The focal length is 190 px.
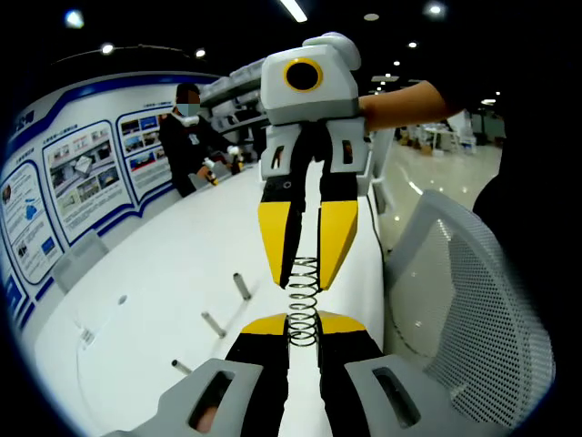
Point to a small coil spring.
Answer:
(305,287)

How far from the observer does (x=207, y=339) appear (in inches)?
9.64

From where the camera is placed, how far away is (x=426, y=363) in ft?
0.49

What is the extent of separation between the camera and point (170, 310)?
0.30 m

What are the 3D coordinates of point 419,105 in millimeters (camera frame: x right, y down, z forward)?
(185, -177, 205)

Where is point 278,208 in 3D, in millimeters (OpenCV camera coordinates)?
(-10, -8, 108)

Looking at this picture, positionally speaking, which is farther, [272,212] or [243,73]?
[243,73]

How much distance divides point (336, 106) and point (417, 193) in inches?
107.40

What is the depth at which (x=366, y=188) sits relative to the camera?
0.12 m

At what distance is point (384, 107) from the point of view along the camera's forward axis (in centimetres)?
21.3

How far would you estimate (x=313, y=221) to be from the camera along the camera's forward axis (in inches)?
20.82

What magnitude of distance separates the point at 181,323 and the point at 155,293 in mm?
153

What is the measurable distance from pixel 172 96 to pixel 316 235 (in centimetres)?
293.4

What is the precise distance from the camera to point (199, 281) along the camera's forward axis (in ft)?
1.24

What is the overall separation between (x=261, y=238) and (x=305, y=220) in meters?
0.13

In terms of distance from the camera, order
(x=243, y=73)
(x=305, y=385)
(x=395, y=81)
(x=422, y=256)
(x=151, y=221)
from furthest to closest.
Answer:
(x=395, y=81) > (x=243, y=73) > (x=151, y=221) > (x=422, y=256) > (x=305, y=385)

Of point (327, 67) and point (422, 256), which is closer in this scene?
point (327, 67)

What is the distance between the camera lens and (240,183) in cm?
113.4
